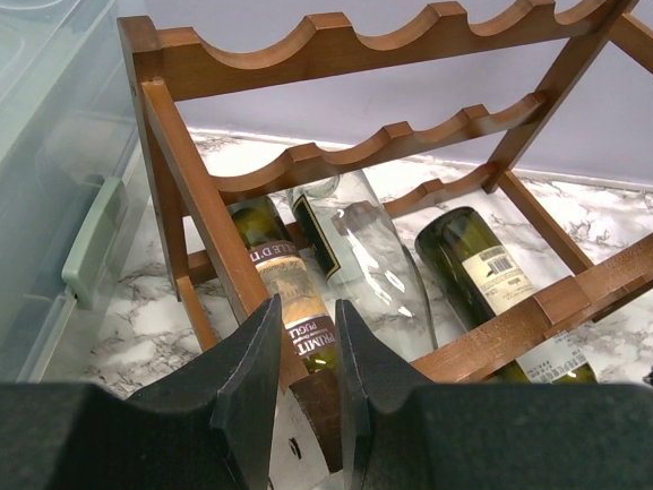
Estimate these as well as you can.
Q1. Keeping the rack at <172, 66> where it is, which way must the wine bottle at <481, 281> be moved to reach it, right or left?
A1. Left.

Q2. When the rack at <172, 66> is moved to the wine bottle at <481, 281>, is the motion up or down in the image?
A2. Down.

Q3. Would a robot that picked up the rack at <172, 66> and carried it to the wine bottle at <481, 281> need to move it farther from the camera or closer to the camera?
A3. Farther.

